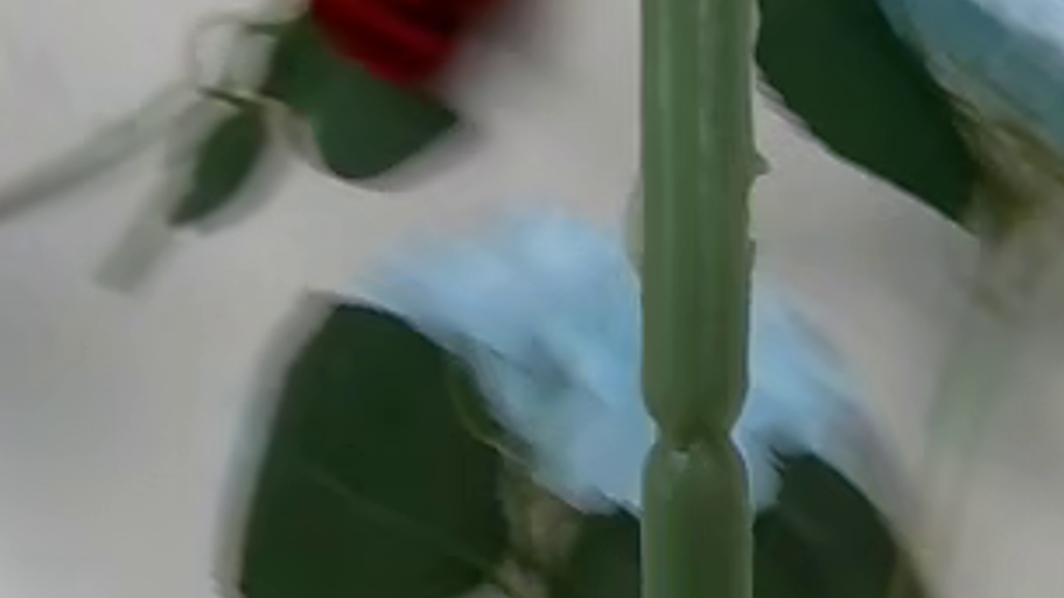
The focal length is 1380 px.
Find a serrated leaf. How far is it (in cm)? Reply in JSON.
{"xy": [376, 477], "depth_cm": 34.8}
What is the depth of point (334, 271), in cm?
47.3
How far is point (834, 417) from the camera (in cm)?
35.0
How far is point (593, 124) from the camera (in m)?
0.425
